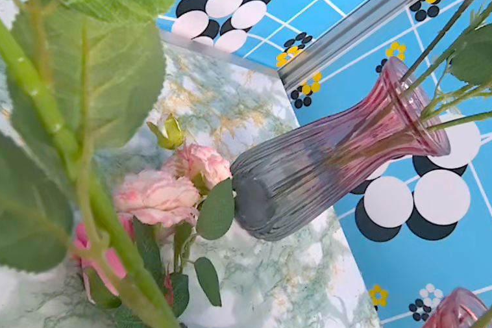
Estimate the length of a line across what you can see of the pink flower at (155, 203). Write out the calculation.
True size ≈ 4.1 cm
Edges: (152, 224), (161, 171)
Size in pixels = √((161 − 152)² + (224 − 171)²) = 54 px
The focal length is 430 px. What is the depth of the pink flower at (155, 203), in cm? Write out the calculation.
Distance = focal length × true size ÷ size in pixels = 430 × 4.1 ÷ 54 = 32.6 cm
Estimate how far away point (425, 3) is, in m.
0.689
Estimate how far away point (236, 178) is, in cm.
49.3
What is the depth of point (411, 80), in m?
0.376
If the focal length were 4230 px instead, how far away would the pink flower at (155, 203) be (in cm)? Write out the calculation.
Distance = focal length × true size ÷ size in pixels = 4230 × 4.1 ÷ 54 = 321.2 cm
